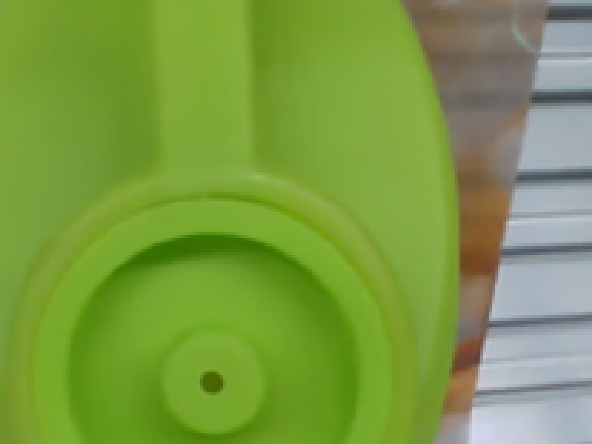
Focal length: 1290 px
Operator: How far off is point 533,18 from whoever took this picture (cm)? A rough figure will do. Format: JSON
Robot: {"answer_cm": 62}
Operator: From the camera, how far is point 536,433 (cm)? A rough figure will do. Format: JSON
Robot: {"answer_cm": 71}
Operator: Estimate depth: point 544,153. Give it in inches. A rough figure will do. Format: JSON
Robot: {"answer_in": 25}
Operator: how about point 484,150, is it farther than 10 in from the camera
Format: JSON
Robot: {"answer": true}
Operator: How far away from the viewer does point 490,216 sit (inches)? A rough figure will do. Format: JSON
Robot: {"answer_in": 26}
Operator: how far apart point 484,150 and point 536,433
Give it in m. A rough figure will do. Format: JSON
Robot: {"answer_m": 0.17}
